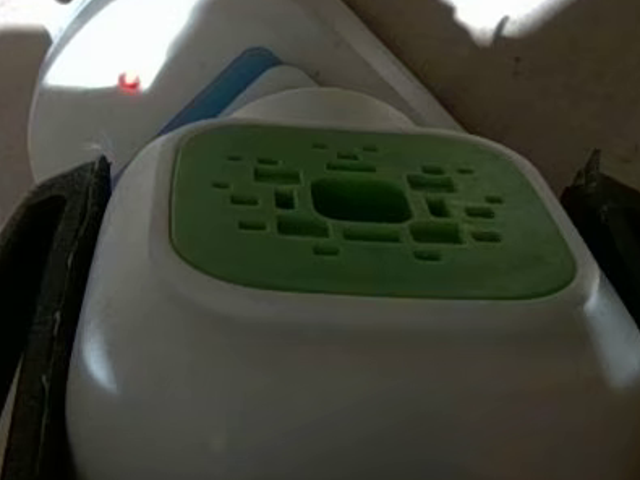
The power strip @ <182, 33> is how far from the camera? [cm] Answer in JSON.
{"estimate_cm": 16.1}
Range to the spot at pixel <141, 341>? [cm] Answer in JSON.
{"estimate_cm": 8.1}
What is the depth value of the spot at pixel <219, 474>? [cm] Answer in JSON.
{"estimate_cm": 7.7}
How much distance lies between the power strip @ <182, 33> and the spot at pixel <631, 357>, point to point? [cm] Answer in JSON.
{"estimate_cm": 9.6}
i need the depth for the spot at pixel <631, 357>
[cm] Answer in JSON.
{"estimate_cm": 8.7}
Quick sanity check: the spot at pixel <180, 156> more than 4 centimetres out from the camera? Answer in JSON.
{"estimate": true}
